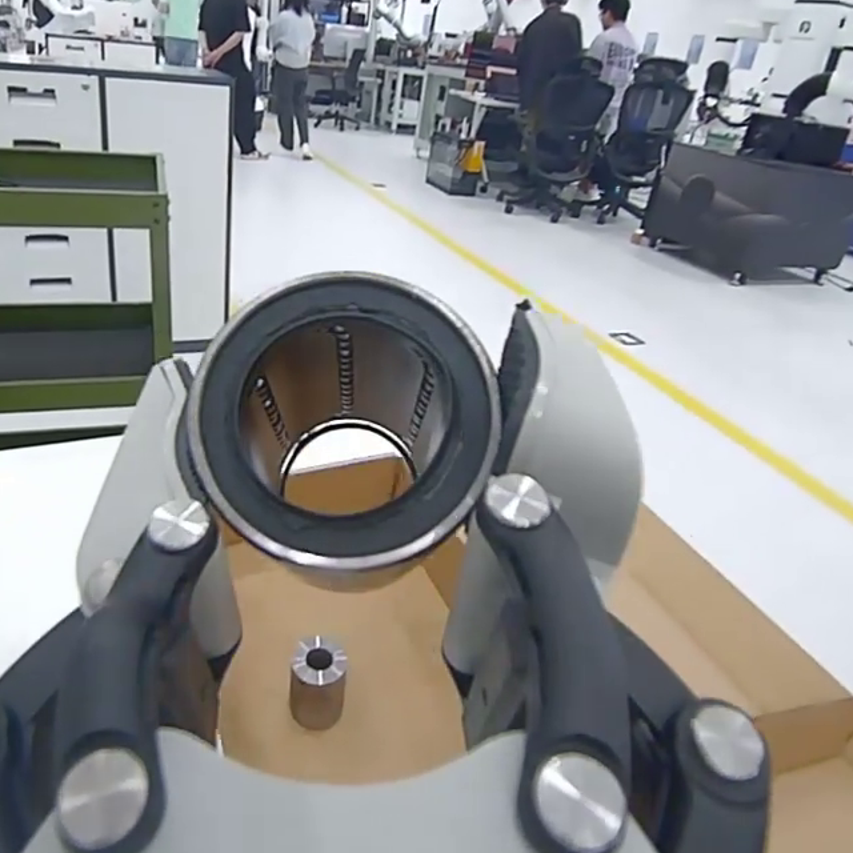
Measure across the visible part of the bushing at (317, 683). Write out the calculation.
Actual size ≈ 6.1 cm
Opposite edges: (314, 731), (321, 638)
Apparent size = √((321 - 314)² + (731 - 638)²) = 93 px
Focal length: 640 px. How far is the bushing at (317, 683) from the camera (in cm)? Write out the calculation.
Depth = focal length × actual size / apparent size = 640 × 6.1 / 93 = 42.0 cm
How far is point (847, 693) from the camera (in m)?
0.457
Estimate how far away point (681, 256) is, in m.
3.378
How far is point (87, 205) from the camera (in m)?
0.891
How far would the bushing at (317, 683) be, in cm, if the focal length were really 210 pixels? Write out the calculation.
Depth = focal length × actual size / apparent size = 210 × 6.1 / 93 = 13.8 cm
